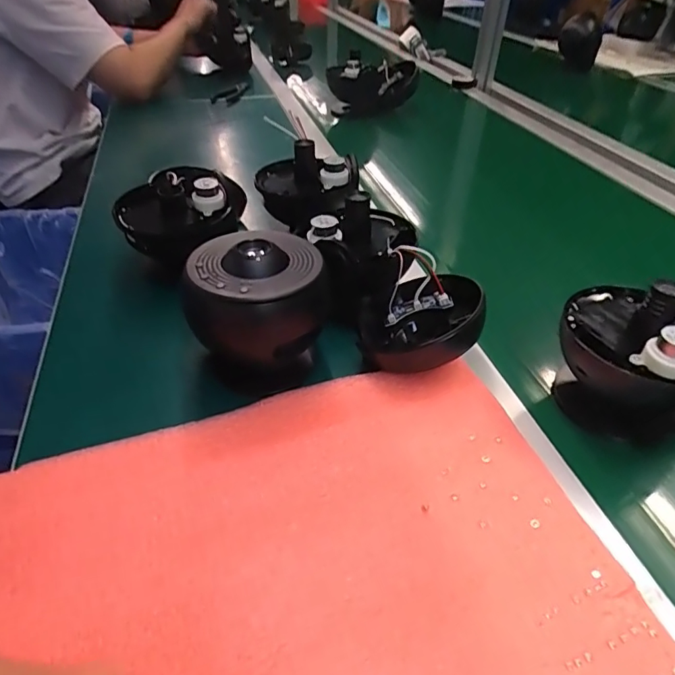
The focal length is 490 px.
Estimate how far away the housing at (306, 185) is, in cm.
57.0
